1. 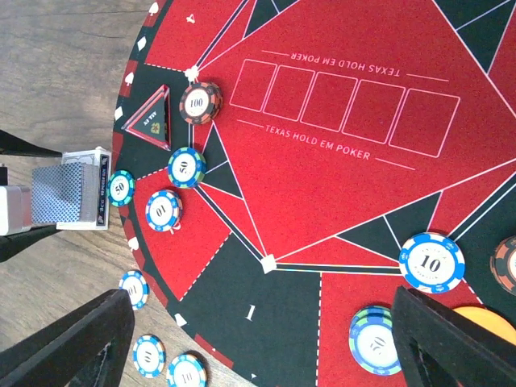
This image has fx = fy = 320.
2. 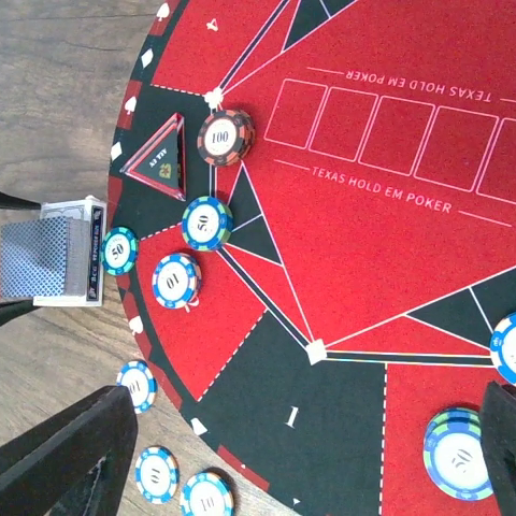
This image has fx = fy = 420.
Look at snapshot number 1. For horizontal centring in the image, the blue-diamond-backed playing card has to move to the right.
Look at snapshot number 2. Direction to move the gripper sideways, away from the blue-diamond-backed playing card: right.
